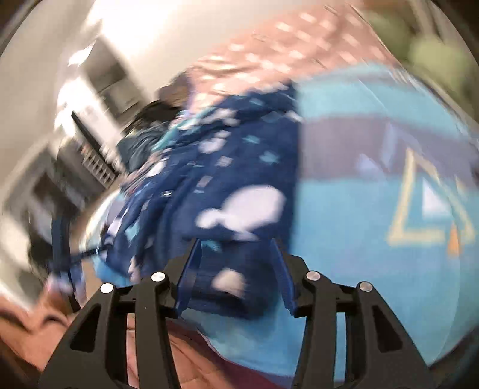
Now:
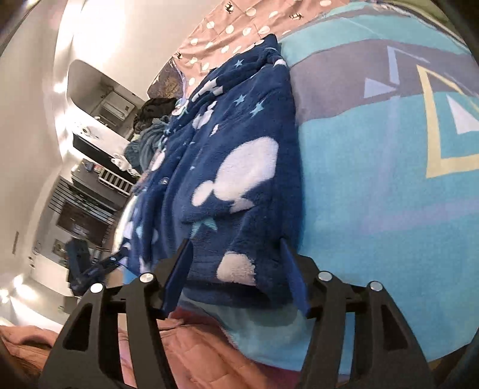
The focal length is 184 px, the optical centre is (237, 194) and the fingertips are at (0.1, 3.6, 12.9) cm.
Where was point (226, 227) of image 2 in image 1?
[227, 251]
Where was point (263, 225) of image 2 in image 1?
[260, 256]
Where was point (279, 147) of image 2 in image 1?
[283, 199]
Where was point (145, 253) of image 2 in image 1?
[138, 256]
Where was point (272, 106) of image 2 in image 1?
[282, 160]
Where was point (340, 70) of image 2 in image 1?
[343, 138]
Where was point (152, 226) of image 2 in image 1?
[149, 232]
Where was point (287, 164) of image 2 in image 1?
[286, 214]
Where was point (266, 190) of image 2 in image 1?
[267, 230]
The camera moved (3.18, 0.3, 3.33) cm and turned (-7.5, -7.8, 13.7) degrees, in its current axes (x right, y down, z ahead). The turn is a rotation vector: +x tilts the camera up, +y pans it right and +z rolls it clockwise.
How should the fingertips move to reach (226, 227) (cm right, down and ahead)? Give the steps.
Same point in image 1: (227, 251)
Lens distortion: small
With the camera's turn undone = (227, 251) rotated by (7.5, 7.8, -13.7) degrees = (262, 224)
Disparity in x = 262 - 226 = 36 px
Pixels from centre = 262 - 237 = 25 px
Depth = (focal length * move right - pixels from centre * move ahead) / disparity = (184 * 3.18 - 25 * 3.33) / 36 = (585.12 - 83.25) / 36 = 501.87 / 36 = 13.9 cm
Right of the camera = (x - centre x) * depth / focal length = (226 - 237) * 13.9 / 184 = -0.8 cm
Down from the camera = (y - centre y) * depth / focal length = (227 - 194) * 13.9 / 184 = 2.5 cm
Offset = (right, down, depth) - fingertips = (-0.8, 2.5, 13.9) - (0.1, 3.6, 12.9) = (-0.9, -1.1, 1.0) cm
Between the fingers? maybe
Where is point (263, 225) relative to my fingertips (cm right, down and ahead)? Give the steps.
Same point in image 1: (260, 256)
Lens distortion: small
With the camera's turn undone = (260, 256) rotated by (7.5, 7.8, -13.7) degrees = (296, 222)
Disparity in x = 296 - 263 = 33 px
Pixels from centre = 296 - 237 = 59 px
Depth = (focal length * move right - pixels from centre * move ahead) / disparity = (184 * 3.18 - 59 * 3.33) / 33 = (585.12 - 196.47) / 33 = 388.65 / 33 = 11.8 cm
Right of the camera = (x - centre x) * depth / focal length = (263 - 237) * 11.8 / 184 = 1.7 cm
Down from the camera = (y - centre y) * depth / focal length = (225 - 194) * 11.8 / 184 = 2.0 cm
Offset = (right, down, depth) - fingertips = (1.7, 2.0, 11.8) - (0.1, 3.6, 12.9) = (1.6, -1.6, -1.1) cm
Between the fingers? no
